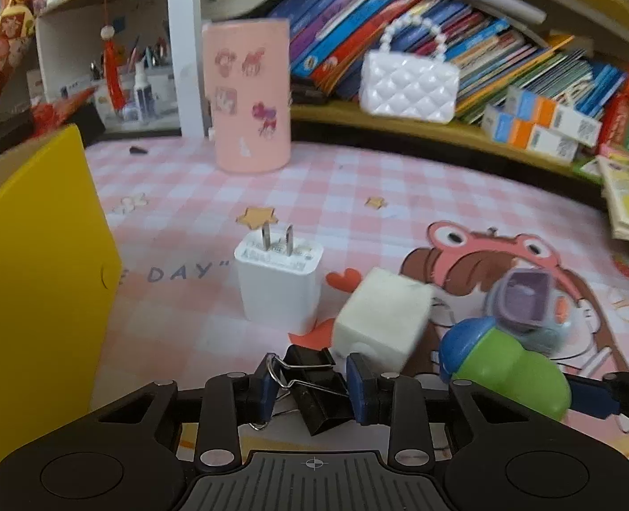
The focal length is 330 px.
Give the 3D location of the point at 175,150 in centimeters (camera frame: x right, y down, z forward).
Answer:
(-18.6, -14.3, 40.5)

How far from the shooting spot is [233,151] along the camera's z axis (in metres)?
0.327

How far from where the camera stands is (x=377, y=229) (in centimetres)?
27.6

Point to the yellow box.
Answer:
(30, 285)

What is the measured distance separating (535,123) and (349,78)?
0.268 m

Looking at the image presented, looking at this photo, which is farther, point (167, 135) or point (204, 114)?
point (167, 135)

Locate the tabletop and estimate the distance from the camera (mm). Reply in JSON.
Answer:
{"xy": [359, 187], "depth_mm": 330}

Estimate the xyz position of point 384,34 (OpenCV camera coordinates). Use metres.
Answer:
(0.091, -0.295, 0.364)

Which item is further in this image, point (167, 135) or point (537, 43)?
point (167, 135)

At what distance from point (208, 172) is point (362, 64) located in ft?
0.781

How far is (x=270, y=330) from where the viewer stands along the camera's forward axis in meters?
0.193

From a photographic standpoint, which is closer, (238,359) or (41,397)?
(41,397)

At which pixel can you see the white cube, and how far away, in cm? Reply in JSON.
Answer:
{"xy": [381, 318], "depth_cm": 16.7}

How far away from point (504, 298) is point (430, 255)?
90mm

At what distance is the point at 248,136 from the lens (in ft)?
1.038

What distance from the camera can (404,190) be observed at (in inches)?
13.06

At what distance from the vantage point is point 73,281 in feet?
0.494

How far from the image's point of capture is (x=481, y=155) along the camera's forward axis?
1.321 feet

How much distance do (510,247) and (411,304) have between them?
0.532 ft

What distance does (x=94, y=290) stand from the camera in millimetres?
175
